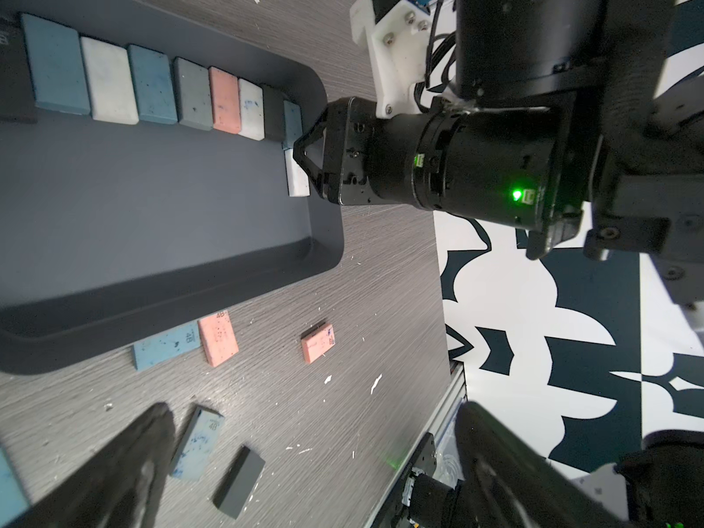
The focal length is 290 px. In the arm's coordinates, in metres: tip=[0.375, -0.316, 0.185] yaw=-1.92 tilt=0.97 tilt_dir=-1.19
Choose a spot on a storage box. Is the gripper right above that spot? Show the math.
Storage box: at (134, 315)
Going straight down, the gripper lands at: (141, 352)
Error right in the picture ≈ -0.005 m
Error up in the picture ≈ 0.024 m
Picture right, in the arm's axes = (cos(yaw), sin(yaw)) = (cos(-1.92), sin(-1.92)) = (-0.342, -0.940)
Picture up, in the arm's axes = (-sin(yaw), cos(yaw)) = (0.940, -0.342)
Move = error right · picture right + error up · picture up = -0.005 · (-0.342, -0.940) + 0.024 · (0.940, -0.342) = (0.024, -0.004) m
Goal = tip + move = (0.375, -0.316) + (0.024, -0.004) = (0.399, -0.320) m
Distance to move = √(0.024² + (-0.004)²) = 0.024 m
Lined up (within 0.02 m)? 0.024 ≥ 0.02, so no
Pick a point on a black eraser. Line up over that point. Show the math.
Black eraser: at (0, 73)
Going straight down, the gripper lands at: (141, 352)
Error right in the picture ≈ -0.078 m
Error up in the picture ≈ 0.144 m
Picture right, in the arm's axes = (cos(yaw), sin(yaw)) = (cos(-1.92), sin(-1.92)) = (-0.342, -0.940)
Picture up, in the arm's axes = (-sin(yaw), cos(yaw)) = (0.940, -0.342)
Move = error right · picture right + error up · picture up = -0.078 · (-0.342, -0.940) + 0.144 · (0.940, -0.342) = (0.162, 0.024) m
Goal = tip + move = (0.375, -0.316) + (0.162, 0.024) = (0.537, -0.292) m
Distance to move = √(0.162² + 0.024²) = 0.164 m
Lined up before moving (within 0.02 m)? 0.164 ≥ 0.02, so no
